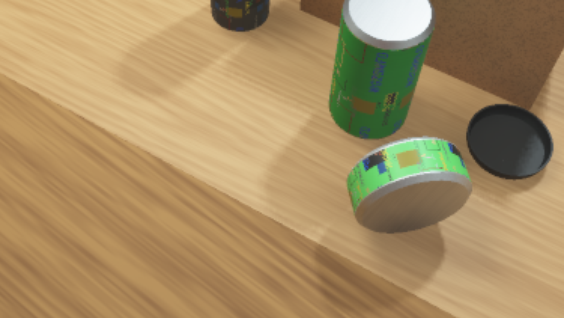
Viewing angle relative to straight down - 31 degrees
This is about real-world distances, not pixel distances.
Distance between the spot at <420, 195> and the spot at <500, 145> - 13.0 cm
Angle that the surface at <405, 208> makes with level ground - 90 degrees
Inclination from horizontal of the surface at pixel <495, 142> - 0 degrees
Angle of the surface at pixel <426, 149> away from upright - 81 degrees
